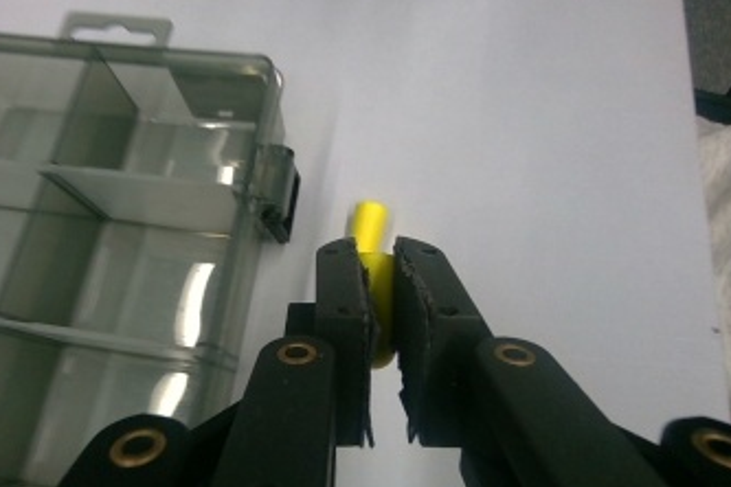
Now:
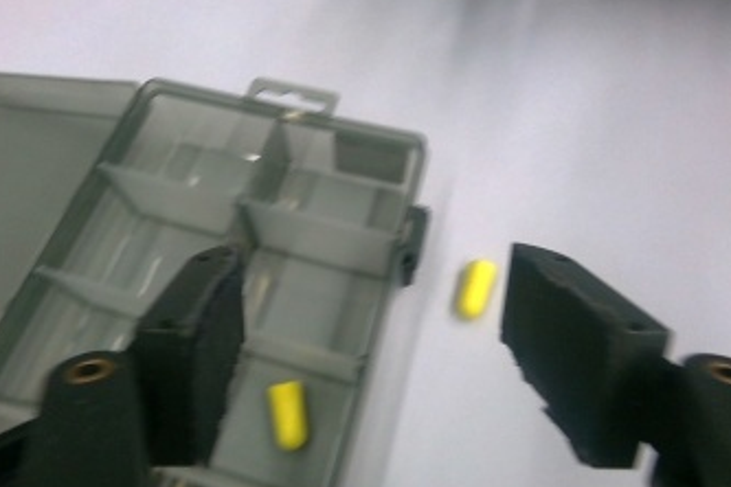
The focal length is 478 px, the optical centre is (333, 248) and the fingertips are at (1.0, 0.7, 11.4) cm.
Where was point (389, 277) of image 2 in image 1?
[238, 235]
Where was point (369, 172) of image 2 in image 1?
[226, 111]
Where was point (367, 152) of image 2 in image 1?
[217, 87]
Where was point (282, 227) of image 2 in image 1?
[121, 193]
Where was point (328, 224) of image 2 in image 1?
[166, 183]
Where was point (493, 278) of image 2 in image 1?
[384, 221]
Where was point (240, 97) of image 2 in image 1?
[50, 38]
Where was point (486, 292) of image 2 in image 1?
[377, 237]
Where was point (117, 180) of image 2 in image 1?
out of view
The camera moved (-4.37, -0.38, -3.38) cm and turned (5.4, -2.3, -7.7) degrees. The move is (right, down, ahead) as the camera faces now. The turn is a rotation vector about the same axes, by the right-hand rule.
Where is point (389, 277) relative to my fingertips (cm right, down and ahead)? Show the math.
Same point in image 1: (238, 235)
Lens distortion: small
Corrected for the turn = (238, 235) rotated by (-5.4, 2.3, 7.7) degrees = (257, 269)
Parallax in x = 257 - 389 = -132 px
Pixels from centre = 257 - 333 = -76 px
Depth = (focal length * move right - pixels from centre * move ahead) / parallax = (478 * (-4.37) - (-76) * (-3.38)) / (-132) = (-2088.86 - 256.88) / (-132) = -2345.74 / (-132) = 17.8 cm
Right of the camera = (x - centre x) * depth / focal length = (389 - 333) * 17.8 / 478 = 2.1 cm
Down from the camera = (y - centre y) * depth / focal length = (277 - 248) * 17.8 / 478 = 1.1 cm
Offset = (right, down, depth) - fingertips = (2.1, 1.1, 17.8) - (1.0, 0.7, 11.4) = (1.1, 0.4, 6.4) cm
Would the fingertips close on that exact spot? no
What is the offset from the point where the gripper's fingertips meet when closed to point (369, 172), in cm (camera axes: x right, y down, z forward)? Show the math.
Same point in image 1: (226, 111)
Lens distortion: small
Corrected for the turn = (226, 111) rotated by (-5.4, 2.3, 7.7) degrees = (264, 148)
Parallax in x = 264 - 369 = -105 px
Pixels from centre = 264 - 333 = -69 px
Depth = (focal length * move right - pixels from centre * move ahead) / parallax = (478 * (-4.37) - (-69) * (-3.38)) / (-105) = (-2088.86 - 233.22) / (-105) = -2322.08 / (-105) = 22.1 cm
Right of the camera = (x - centre x) * depth / focal length = (369 - 333) * 22.1 / 478 = 1.7 cm
Down from the camera = (y - centre y) * depth / focal length = (172 - 248) * 22.1 / 478 = -3.5 cm
Offset = (right, down, depth) - fingertips = (1.7, -3.5, 22.1) - (1.0, 0.7, 11.4) = (0.7, -4.2, 10.7) cm
Would the fingertips close on that exact spot? no
